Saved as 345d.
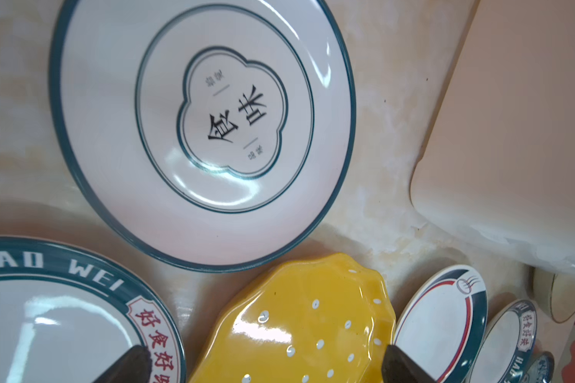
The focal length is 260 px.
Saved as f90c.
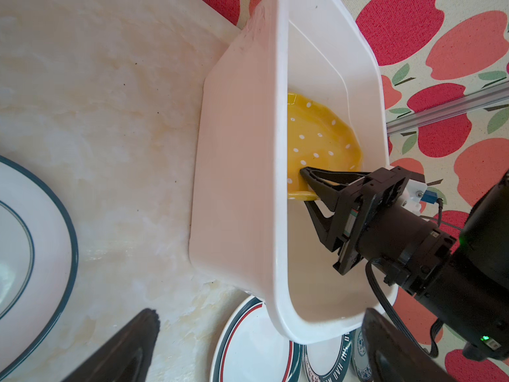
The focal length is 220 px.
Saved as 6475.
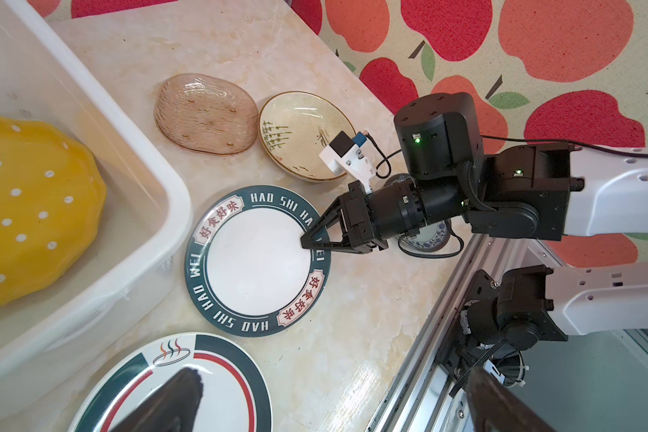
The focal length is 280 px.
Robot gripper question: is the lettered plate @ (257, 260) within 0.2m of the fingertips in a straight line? No.
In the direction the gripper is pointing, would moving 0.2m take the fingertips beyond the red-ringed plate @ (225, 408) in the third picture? Yes.
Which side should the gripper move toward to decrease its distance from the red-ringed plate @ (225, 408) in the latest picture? Left.
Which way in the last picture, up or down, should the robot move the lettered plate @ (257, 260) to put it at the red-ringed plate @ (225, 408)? Down.
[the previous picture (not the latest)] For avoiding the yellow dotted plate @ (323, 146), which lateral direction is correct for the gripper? Left.
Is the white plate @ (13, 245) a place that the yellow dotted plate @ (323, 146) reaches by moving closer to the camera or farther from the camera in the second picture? Closer.
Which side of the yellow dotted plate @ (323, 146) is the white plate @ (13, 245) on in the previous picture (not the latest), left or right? Left.
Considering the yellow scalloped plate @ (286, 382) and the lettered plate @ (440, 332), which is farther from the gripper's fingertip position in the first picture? The lettered plate.
